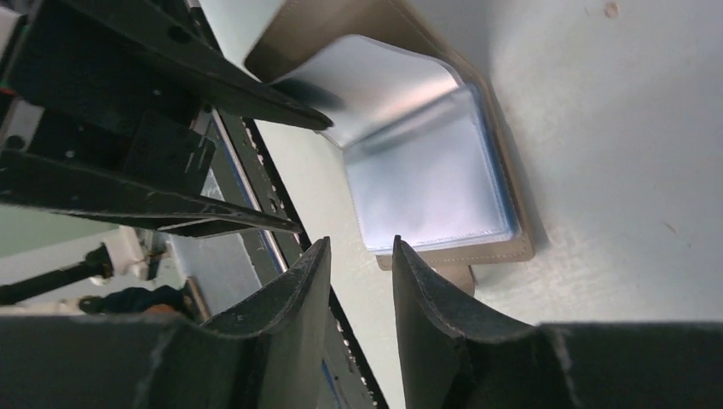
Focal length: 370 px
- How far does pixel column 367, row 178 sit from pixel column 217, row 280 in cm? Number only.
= 41.9
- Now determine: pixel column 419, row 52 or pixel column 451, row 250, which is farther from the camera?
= pixel column 451, row 250
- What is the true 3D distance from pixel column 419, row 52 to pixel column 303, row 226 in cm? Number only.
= 19.4
